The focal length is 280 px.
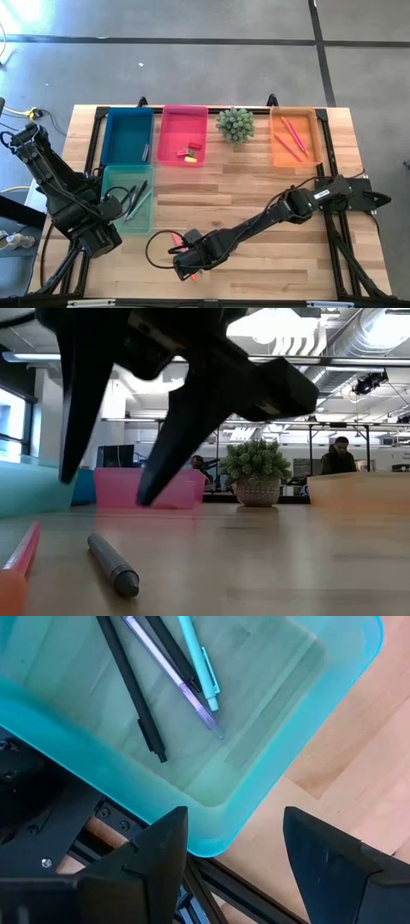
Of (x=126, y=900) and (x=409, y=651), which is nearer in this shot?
(x=126, y=900)

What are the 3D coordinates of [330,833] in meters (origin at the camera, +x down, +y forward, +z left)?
(0.019, 0.080, -0.038)

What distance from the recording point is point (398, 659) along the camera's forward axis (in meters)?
0.211

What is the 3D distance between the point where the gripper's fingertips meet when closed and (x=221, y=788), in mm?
143

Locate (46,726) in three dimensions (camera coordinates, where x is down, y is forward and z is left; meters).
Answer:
(-0.035, 0.227, 0.128)

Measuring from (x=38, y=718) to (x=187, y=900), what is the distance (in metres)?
0.188

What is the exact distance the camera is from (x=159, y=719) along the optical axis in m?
0.245

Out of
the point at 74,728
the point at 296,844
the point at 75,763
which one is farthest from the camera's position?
the point at 74,728

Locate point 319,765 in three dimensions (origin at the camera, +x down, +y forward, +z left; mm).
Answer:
(-4, 238, -100)

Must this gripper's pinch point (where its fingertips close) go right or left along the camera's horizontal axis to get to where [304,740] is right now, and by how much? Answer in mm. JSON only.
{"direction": "right", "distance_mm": 49}

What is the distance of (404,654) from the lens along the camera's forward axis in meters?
0.210

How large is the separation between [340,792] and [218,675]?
5.79 inches

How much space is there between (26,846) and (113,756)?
0.116 meters

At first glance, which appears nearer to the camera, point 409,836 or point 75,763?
point 75,763

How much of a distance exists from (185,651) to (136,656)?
42 millimetres

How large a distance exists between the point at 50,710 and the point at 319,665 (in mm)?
234

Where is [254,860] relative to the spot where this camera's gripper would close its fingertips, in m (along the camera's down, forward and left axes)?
(0.068, 0.157, -0.034)

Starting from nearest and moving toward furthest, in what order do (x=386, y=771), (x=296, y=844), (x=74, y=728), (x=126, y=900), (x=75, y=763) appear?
(x=126, y=900) → (x=296, y=844) → (x=75, y=763) → (x=386, y=771) → (x=74, y=728)

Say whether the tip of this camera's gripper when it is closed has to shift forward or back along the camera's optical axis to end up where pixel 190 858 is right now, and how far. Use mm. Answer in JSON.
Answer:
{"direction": "forward", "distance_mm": 129}

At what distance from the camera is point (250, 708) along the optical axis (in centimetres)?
23.3

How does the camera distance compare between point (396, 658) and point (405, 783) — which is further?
point (405, 783)

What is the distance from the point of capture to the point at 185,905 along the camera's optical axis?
210 millimetres

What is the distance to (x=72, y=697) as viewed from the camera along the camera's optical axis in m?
0.249

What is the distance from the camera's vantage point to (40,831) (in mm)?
252

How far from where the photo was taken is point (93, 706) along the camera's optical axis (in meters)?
0.249

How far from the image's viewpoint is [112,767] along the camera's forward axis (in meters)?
0.241

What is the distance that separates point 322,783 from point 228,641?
145 millimetres
